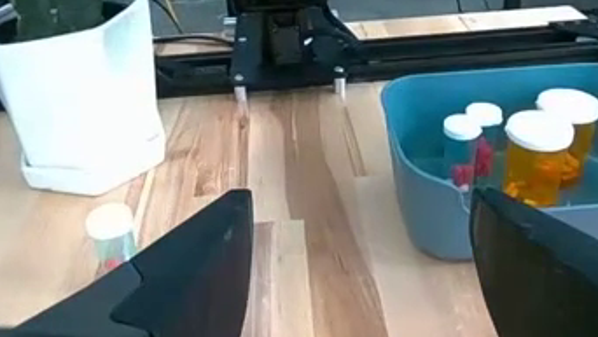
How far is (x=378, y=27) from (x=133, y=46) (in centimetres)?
40.3

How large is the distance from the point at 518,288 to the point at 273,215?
365 millimetres

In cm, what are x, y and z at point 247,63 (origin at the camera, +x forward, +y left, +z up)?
(62.1, 5.6, 11.7)

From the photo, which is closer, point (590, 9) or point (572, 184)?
point (572, 184)

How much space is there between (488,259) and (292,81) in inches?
20.51

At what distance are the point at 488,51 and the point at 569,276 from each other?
2.039 ft

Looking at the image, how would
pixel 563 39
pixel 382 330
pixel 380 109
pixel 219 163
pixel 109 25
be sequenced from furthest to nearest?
1. pixel 563 39
2. pixel 380 109
3. pixel 219 163
4. pixel 109 25
5. pixel 382 330

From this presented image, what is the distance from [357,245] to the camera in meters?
0.414

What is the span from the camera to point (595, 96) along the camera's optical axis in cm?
45.4

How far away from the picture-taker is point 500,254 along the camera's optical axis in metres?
0.091

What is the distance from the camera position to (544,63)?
61.8 centimetres

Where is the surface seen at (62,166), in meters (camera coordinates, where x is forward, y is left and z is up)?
(0.473, 0.194, 0.002)

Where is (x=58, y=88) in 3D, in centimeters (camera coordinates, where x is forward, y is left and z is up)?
(42.5, 18.0, 6.1)

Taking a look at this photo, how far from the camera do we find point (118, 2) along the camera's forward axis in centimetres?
47.6

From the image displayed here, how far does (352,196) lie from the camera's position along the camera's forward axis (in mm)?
461

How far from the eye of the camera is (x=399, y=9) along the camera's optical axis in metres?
3.095

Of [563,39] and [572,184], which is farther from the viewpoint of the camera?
[563,39]

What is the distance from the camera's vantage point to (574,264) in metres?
0.073

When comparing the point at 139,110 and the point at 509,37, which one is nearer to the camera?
the point at 139,110

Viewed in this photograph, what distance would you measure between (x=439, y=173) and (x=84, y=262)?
282 mm

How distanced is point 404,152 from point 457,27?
0.328 meters

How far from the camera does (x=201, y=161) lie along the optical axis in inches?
20.33

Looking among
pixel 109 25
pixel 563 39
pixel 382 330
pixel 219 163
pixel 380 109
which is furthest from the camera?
pixel 563 39
